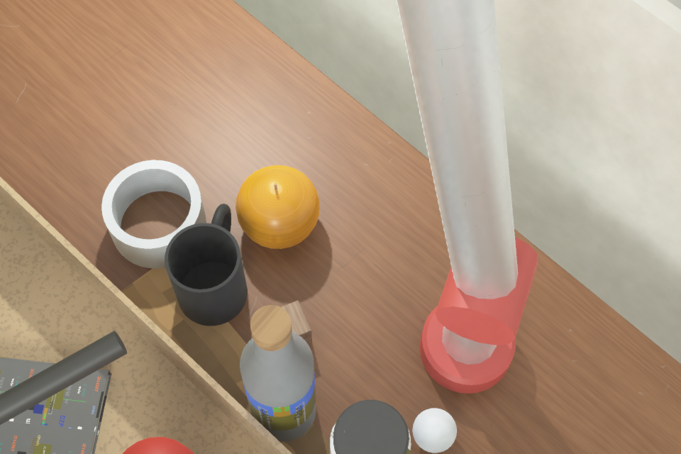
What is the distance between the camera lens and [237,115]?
1.121 meters

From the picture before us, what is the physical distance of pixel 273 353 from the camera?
2.595 feet

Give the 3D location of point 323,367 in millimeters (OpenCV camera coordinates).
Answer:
(-16, 133, 1004)

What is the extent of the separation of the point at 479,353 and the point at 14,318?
17.45 inches

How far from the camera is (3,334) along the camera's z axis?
3.322ft

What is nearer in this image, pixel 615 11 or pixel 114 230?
pixel 615 11

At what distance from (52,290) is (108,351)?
8.01 inches

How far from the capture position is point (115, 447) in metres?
0.967

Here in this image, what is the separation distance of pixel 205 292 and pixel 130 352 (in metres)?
0.119

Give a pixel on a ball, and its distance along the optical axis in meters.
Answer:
(434,430), 0.939 meters

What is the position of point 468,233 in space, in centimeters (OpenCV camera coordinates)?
(8.9, 0.5, 73.6)

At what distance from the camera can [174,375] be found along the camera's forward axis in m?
0.996

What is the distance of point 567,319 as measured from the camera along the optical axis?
102.6 cm

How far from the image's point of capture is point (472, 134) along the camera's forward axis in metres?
0.629

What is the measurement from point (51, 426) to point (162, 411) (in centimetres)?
10.0

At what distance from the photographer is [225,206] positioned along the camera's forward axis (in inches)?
39.19

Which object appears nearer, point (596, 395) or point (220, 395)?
point (220, 395)

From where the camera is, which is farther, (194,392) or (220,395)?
(194,392)

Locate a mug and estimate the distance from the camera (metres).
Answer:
[207, 268], 1.040 metres
